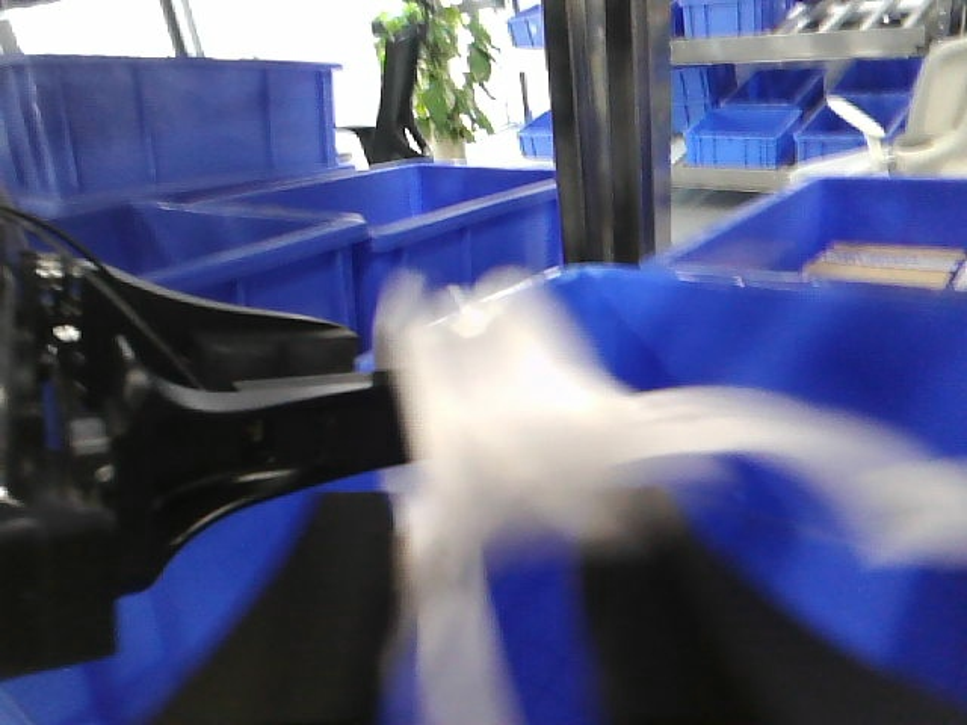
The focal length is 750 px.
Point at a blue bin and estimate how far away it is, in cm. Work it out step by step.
Location: (98, 129)
Opposite edges: (168, 59), (168, 189)
Span in the image = 189 - 59 = 130 px
Real span ≈ 15.9 cm
Distance = focal length × real span / span in the image = 750 × 15.9 / 130 = 91.7 cm
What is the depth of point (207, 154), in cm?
100.6
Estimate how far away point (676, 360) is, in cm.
50.0
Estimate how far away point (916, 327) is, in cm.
41.0
